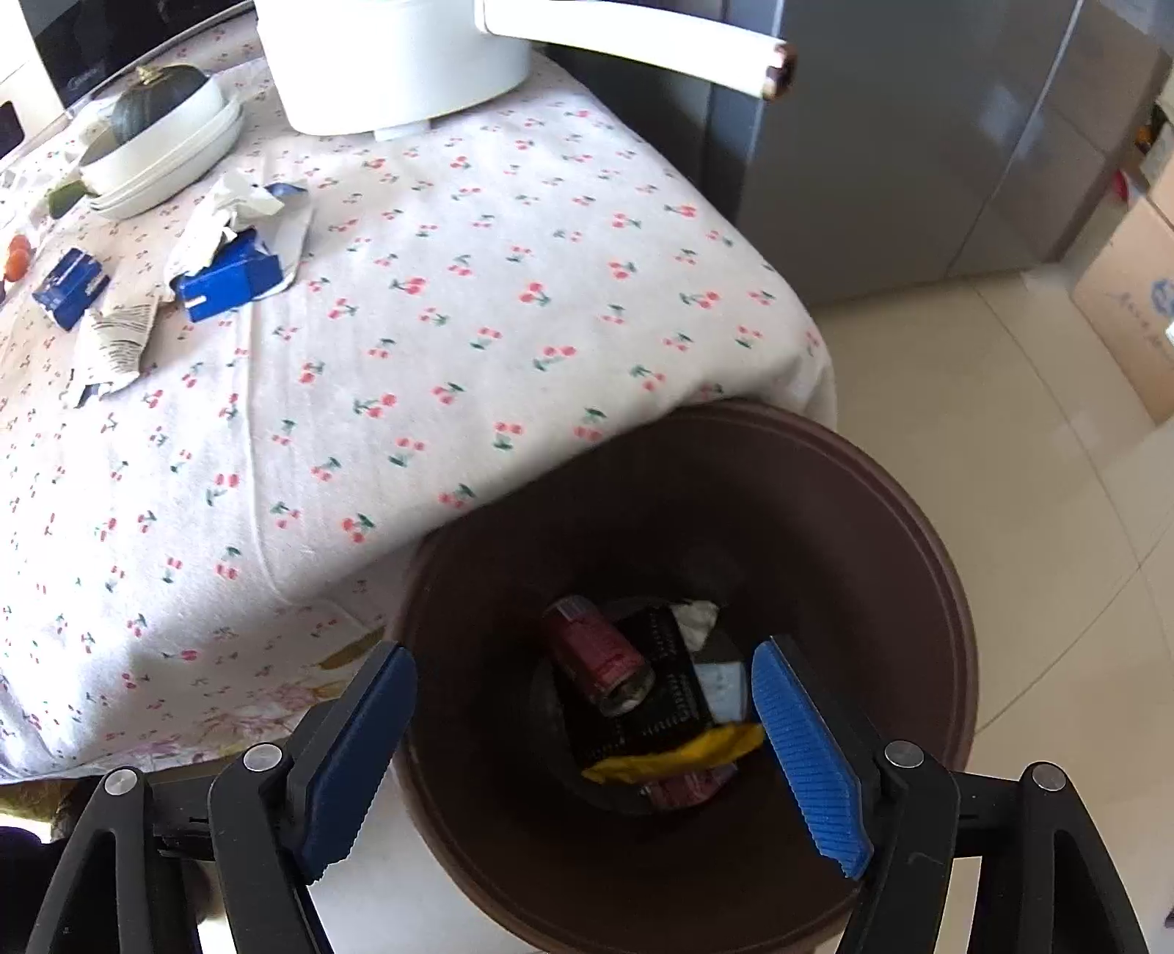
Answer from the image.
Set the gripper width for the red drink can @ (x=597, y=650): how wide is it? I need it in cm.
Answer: 4.7 cm
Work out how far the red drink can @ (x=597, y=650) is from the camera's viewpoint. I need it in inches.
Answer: 13.3 in
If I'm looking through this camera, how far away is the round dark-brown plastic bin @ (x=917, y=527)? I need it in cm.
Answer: 20.4 cm
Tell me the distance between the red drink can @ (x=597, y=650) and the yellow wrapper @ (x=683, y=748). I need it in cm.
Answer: 9.3 cm
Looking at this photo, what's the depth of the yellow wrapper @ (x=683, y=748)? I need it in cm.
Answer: 31.8 cm
